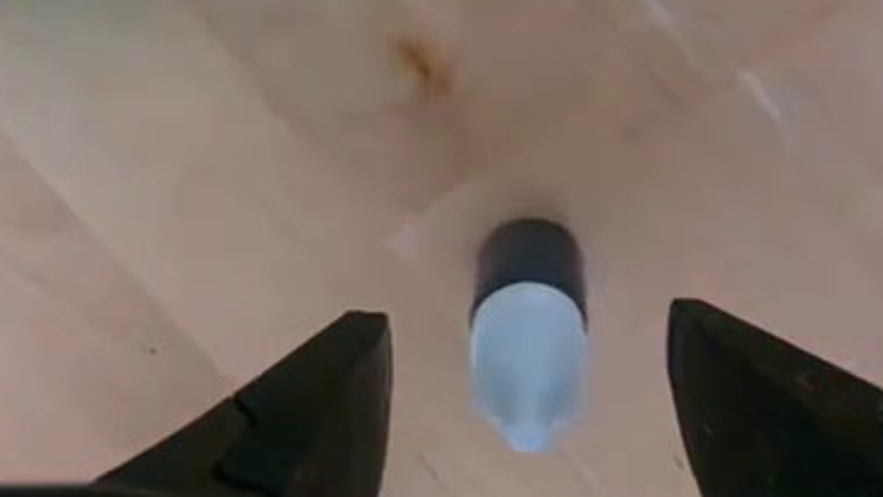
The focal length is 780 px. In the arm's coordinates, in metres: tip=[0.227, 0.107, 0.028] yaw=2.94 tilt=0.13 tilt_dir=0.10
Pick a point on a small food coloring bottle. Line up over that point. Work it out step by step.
Small food coloring bottle: at (526, 337)
Spot straight below the gripper: (536, 299)
Gap right in the image ≈ -0.001 m
Gap up in the image ≈ -0.004 m
Image right, in the arm's axes = (cos(yaw), sin(yaw)) = (cos(2.94), sin(2.94)) = (-0.980, 0.200)
Image up, in the arm's axes = (-sin(yaw), cos(yaw)) = (-0.200, -0.980)
Move = gap right × image right + gap up × image up = -0.001 × (-0.980, 0.200) + (-0.004) × (-0.200, -0.980) = (0.002, 0.004) m
New position = tip + move = (0.227, 0.107) + (0.002, 0.004) = (0.229, 0.111) m
Distance to move = √(0.002² + 0.004²) = 0.004 m
Already lined up (within 0.02 m)? 0.004 < 0.02, so yes
